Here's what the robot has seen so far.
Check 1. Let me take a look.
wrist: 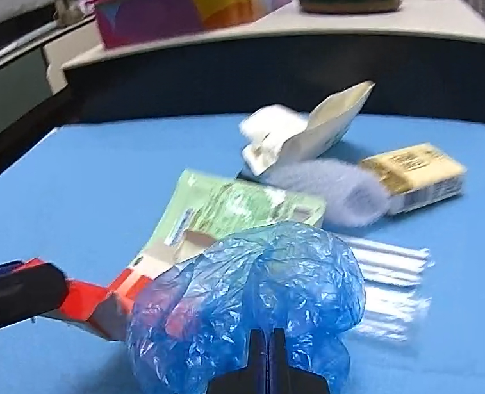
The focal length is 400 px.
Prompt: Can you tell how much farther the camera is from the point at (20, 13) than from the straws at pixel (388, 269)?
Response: around 112.7 cm

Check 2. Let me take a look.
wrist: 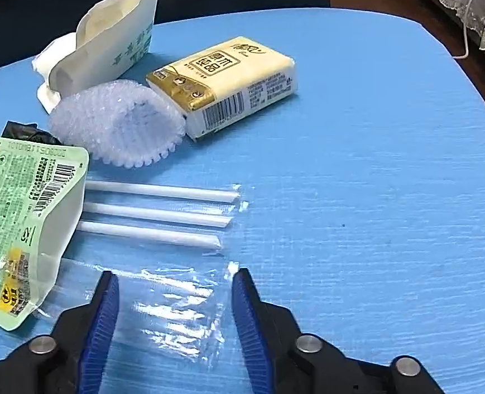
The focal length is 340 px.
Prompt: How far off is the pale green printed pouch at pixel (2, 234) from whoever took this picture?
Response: around 14.0 cm

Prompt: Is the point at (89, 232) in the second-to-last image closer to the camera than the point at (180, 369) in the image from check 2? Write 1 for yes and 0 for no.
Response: 0

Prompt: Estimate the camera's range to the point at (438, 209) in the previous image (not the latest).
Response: around 27.4 cm

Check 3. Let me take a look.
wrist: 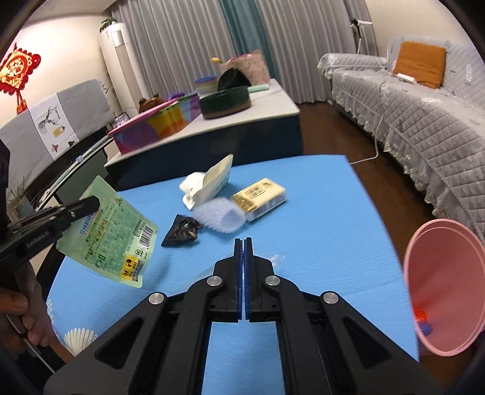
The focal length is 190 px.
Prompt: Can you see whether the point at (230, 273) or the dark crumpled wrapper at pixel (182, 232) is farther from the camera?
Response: the dark crumpled wrapper at pixel (182, 232)

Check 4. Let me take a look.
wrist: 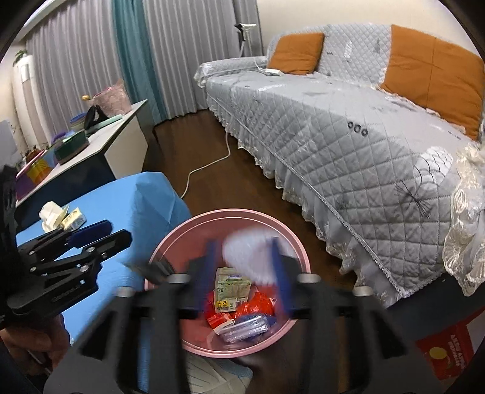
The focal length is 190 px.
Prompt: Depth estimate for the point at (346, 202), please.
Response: around 36.0 cm

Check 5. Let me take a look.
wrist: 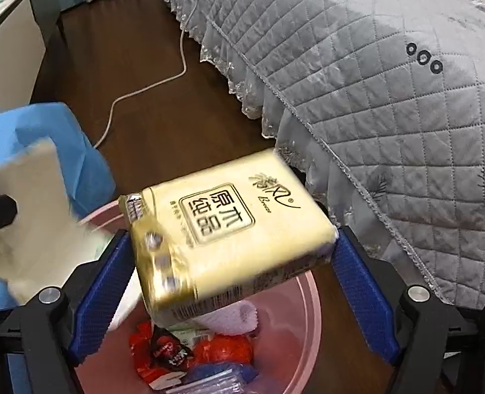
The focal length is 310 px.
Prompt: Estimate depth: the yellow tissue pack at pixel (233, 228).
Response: around 11.2 cm

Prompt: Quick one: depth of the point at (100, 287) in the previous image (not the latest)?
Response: around 19.8 cm

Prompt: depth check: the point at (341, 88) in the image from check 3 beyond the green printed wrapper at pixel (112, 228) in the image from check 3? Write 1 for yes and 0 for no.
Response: 1

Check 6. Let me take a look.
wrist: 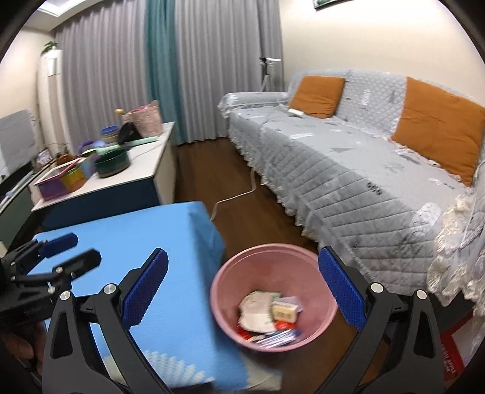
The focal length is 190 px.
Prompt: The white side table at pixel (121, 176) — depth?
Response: around 49.6 cm

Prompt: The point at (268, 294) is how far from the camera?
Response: around 47.6 cm

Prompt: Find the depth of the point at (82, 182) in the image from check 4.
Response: around 38.7 cm

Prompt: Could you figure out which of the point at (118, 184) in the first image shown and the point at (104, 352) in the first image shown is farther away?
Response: the point at (118, 184) in the first image shown

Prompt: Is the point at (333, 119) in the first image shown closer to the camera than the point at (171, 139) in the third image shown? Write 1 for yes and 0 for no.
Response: 1

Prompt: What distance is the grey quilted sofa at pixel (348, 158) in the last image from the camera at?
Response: around 50.0 cm

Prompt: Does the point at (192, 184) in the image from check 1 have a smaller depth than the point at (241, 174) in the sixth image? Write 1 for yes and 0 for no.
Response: 1

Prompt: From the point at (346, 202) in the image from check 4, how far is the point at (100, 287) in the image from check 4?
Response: around 48.6 cm

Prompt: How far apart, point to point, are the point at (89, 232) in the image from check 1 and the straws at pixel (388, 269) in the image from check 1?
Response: around 25.0 cm

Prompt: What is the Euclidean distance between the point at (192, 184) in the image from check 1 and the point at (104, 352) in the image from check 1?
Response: around 14.0 cm

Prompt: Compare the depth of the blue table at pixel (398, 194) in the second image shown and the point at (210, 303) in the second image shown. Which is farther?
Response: the blue table at pixel (398, 194) in the second image shown

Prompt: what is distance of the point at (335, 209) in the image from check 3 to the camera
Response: around 25.5 cm

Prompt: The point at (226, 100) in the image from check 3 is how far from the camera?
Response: around 41.3 cm

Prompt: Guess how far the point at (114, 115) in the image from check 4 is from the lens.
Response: around 73.8 cm

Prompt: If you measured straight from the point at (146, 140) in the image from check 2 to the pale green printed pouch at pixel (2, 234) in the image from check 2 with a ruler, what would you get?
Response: around 8.9 cm

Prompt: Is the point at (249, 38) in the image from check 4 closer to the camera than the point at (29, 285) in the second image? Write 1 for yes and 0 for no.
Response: 0

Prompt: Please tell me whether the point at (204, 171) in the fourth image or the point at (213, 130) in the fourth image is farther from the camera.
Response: the point at (213, 130) in the fourth image

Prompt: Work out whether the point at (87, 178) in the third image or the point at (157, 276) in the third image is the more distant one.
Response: the point at (87, 178) in the third image

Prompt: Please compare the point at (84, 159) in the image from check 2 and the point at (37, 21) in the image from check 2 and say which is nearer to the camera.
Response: the point at (84, 159) in the image from check 2

